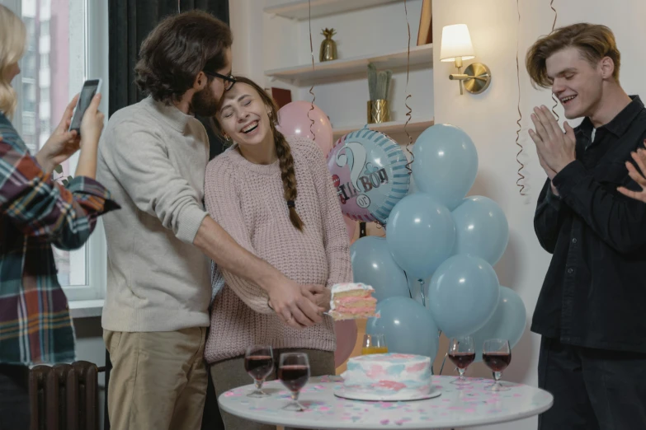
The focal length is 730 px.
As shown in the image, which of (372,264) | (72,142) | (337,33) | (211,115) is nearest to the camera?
(72,142)

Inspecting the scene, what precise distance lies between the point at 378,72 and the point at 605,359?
2.29 metres

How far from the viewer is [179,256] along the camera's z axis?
1.93 meters

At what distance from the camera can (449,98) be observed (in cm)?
356

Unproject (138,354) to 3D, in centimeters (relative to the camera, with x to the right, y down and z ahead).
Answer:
(-47, 35, 185)

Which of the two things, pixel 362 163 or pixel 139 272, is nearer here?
pixel 139 272

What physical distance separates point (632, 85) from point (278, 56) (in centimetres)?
214

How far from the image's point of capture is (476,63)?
3.46 meters

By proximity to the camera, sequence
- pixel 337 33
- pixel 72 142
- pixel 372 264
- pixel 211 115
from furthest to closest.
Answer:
pixel 337 33 → pixel 372 264 → pixel 211 115 → pixel 72 142

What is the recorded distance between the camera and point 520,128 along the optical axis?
3344mm

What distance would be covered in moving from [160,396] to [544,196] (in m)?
1.30

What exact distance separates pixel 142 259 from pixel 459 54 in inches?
79.5

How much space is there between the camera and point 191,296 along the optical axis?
1.92 metres

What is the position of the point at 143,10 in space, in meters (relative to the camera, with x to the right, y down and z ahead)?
(-0.86, -0.99, 3.54)

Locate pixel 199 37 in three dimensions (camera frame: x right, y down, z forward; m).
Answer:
(-0.34, -0.49, 2.02)

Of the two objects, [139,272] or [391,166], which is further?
[391,166]

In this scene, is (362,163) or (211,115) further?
(362,163)

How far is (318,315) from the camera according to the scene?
188 cm

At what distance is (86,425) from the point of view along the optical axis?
10.1 feet

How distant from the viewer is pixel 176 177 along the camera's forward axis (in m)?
1.87

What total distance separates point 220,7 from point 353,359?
2770mm

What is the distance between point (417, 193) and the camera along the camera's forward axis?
2859 millimetres

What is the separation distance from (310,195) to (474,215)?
3.07 feet
